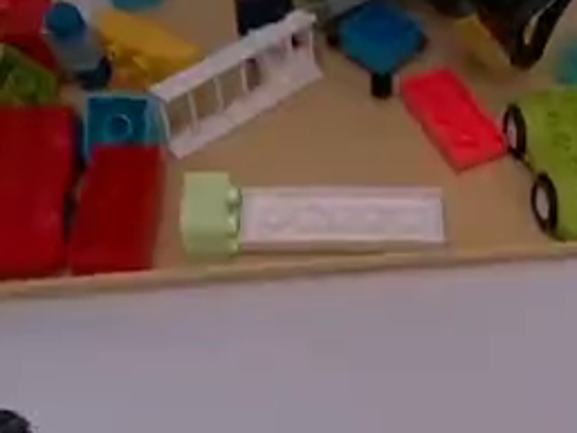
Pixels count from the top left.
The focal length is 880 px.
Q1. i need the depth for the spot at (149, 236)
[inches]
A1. 16.5 in

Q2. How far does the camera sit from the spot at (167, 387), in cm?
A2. 39.3 cm

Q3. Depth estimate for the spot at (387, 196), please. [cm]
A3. 43.2 cm

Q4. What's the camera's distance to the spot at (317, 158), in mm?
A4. 464 mm

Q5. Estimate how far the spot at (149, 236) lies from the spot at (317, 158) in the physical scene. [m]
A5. 0.097 m

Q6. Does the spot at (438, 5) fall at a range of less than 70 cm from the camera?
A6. yes

